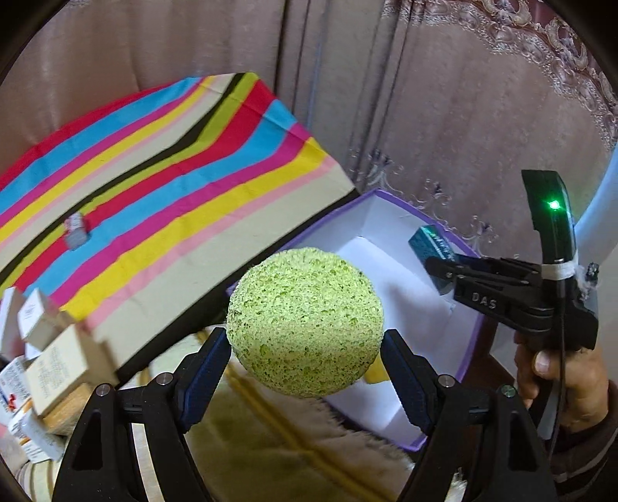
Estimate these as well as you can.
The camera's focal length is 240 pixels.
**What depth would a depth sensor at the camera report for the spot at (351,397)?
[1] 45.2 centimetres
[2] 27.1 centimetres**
[2] 27.1 centimetres

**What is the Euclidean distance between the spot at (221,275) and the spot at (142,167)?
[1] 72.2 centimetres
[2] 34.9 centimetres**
[2] 34.9 centimetres

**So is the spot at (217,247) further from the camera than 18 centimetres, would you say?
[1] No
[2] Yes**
[2] Yes

